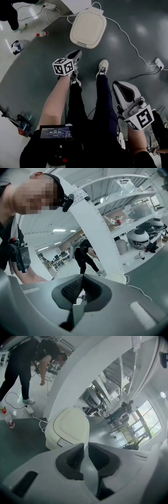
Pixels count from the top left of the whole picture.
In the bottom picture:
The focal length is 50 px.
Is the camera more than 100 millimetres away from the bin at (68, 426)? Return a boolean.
true
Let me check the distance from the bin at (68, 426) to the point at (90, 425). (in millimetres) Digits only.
1089
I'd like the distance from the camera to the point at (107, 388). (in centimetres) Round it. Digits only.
96
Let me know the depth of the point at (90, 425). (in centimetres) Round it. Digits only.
128
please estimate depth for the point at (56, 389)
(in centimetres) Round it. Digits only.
32
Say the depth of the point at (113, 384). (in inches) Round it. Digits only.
35
